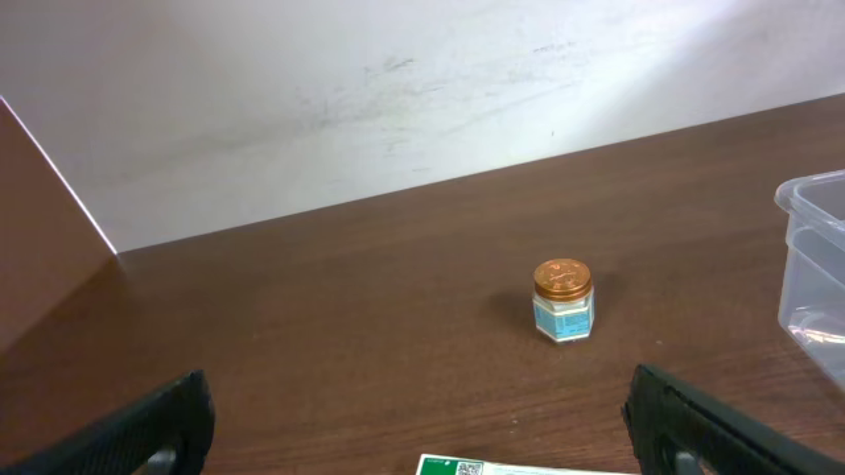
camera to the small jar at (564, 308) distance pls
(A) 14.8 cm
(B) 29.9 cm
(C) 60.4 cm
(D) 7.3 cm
B
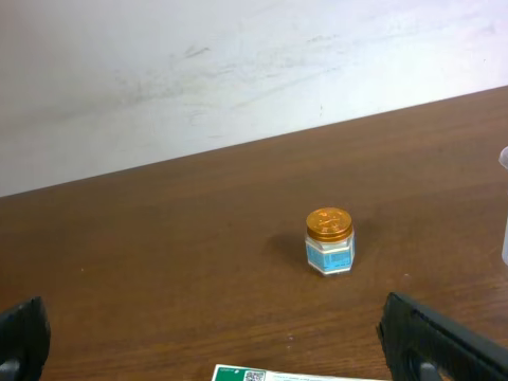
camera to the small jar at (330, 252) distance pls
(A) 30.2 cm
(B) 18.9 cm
A
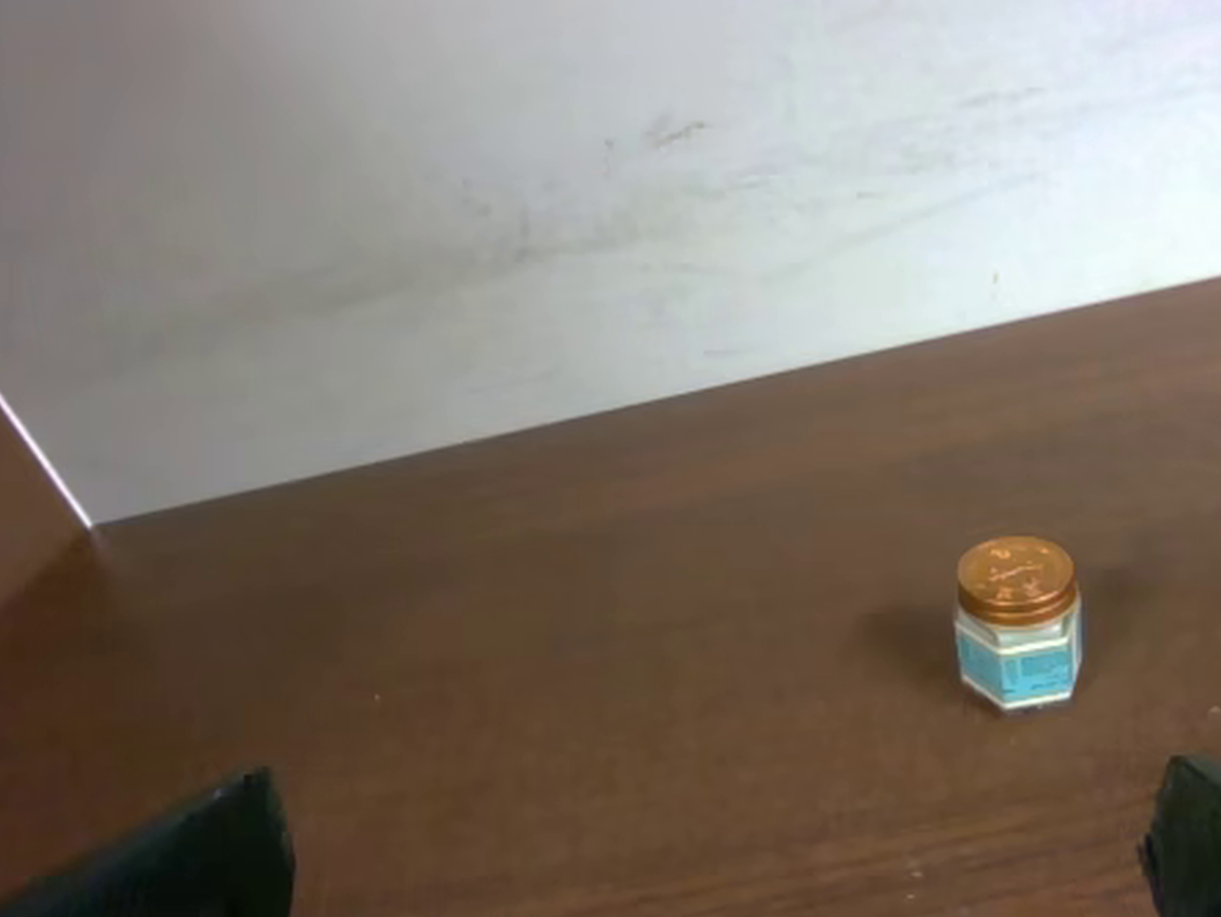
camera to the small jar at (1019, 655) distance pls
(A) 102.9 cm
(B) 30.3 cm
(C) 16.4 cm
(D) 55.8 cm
B
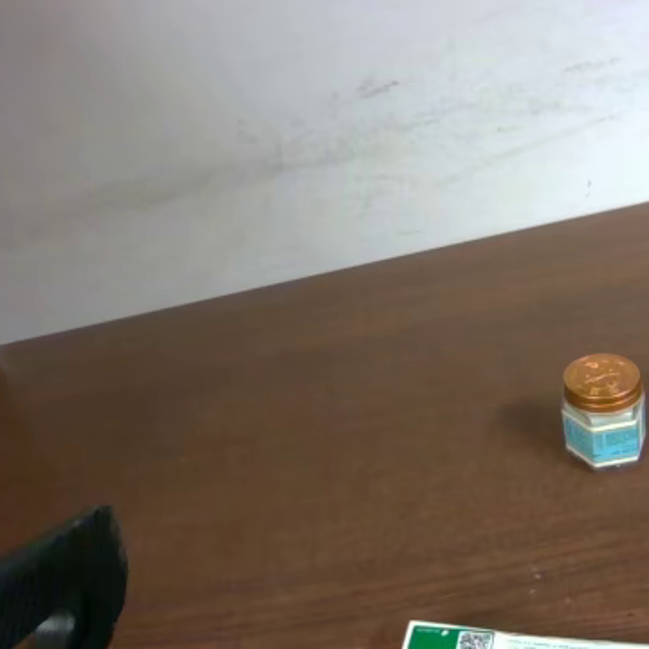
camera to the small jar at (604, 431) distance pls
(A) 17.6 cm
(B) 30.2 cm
B
